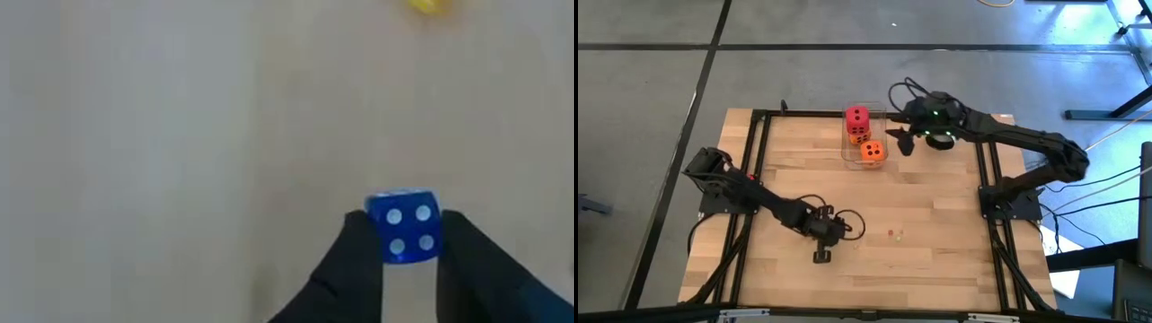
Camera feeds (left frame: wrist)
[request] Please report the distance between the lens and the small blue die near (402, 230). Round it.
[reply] 10 centimeters.
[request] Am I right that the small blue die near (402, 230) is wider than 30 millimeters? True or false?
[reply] False.
